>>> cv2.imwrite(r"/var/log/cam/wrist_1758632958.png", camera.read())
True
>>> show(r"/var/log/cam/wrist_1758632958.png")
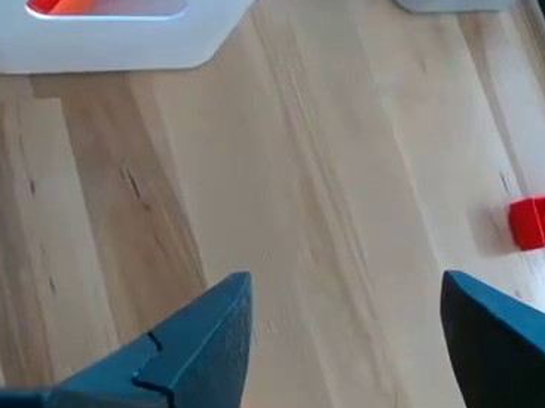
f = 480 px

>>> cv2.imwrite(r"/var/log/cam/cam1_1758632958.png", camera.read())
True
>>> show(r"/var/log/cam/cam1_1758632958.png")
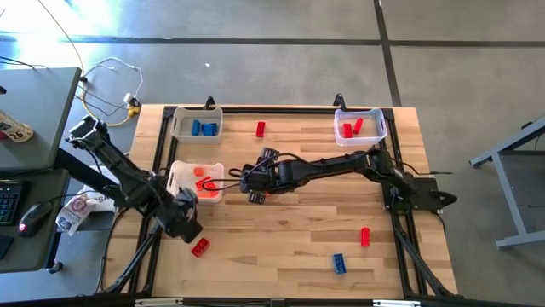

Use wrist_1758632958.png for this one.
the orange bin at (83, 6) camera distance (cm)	19.0
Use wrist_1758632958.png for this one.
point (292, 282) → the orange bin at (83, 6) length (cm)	15.2
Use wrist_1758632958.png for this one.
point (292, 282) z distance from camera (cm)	24.3
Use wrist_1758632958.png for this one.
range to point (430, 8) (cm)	31.4
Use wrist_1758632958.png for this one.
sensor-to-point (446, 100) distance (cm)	31.0
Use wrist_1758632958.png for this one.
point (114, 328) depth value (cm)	21.0
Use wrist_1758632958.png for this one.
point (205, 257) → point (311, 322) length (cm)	6.2
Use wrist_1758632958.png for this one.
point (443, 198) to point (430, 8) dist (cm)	13.0
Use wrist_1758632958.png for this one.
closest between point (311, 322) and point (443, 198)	point (311, 322)
